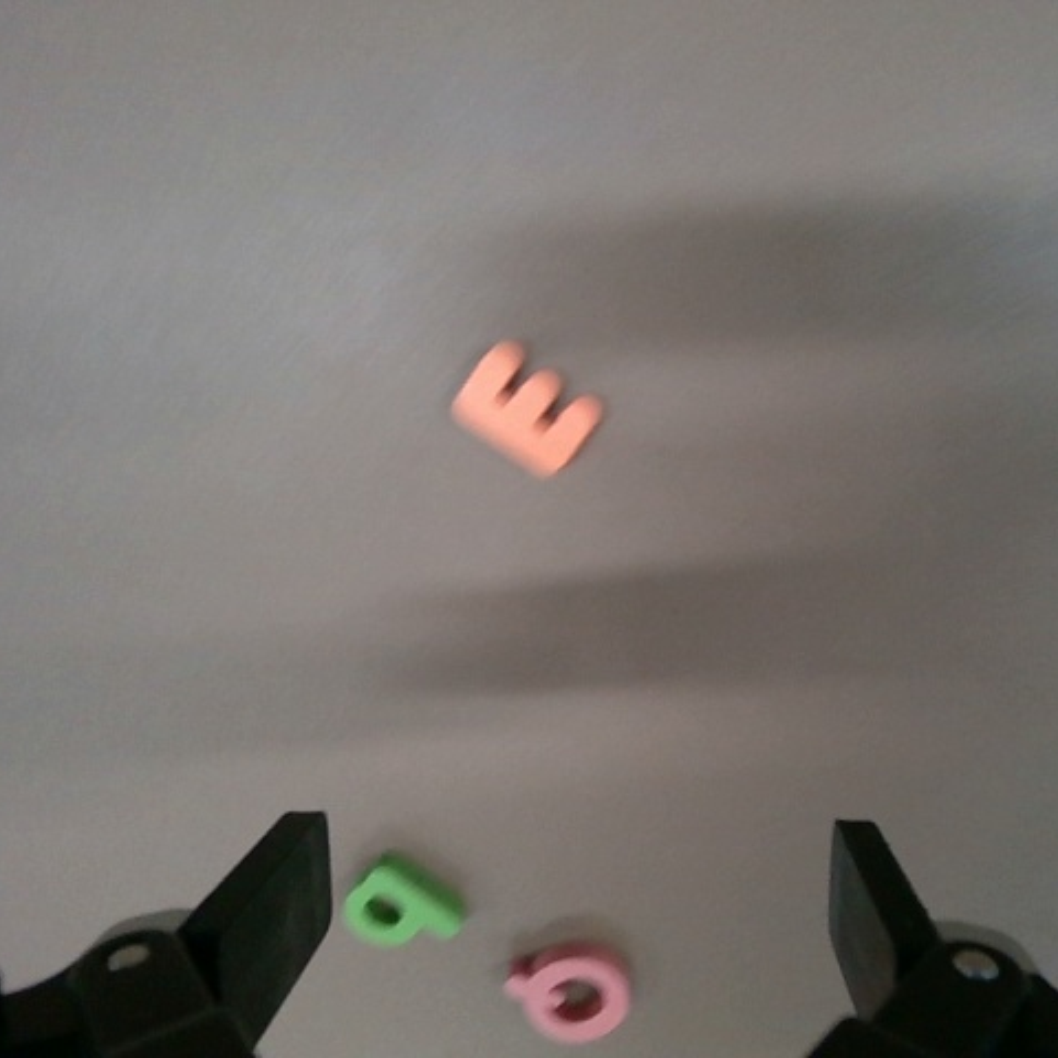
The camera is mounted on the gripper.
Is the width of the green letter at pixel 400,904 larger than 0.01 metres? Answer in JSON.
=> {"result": true}
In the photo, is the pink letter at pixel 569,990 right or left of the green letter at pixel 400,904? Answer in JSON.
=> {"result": "right"}
